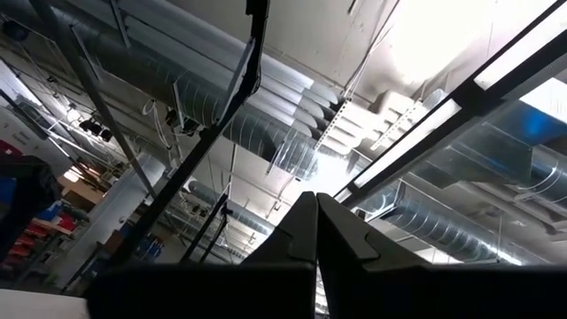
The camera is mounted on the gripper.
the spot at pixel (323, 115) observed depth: 2.248 metres
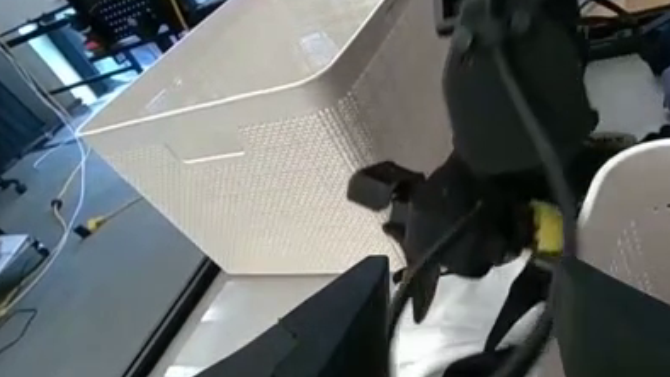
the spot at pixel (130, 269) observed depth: 2.667 metres
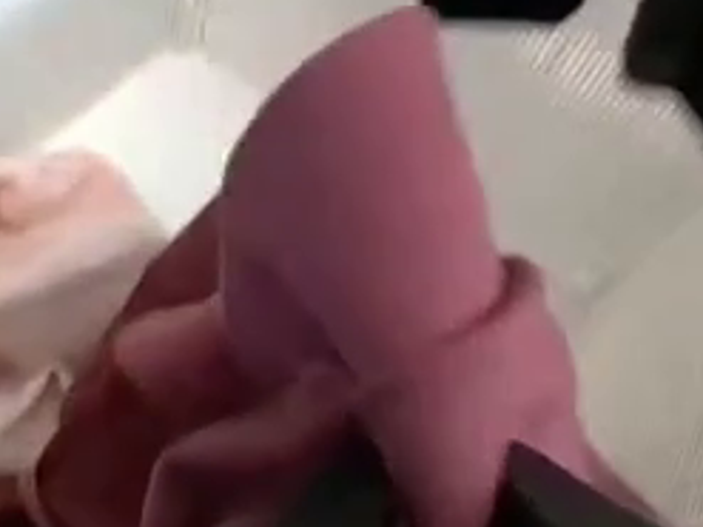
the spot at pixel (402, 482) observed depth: 0.086 metres
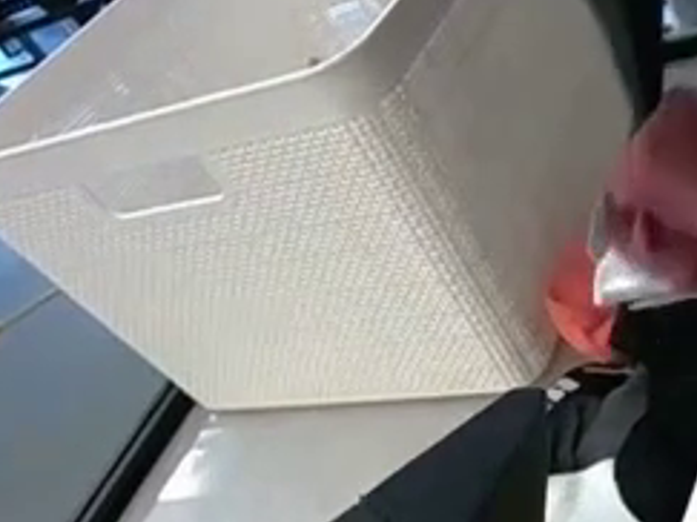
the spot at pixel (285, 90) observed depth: 0.380 metres
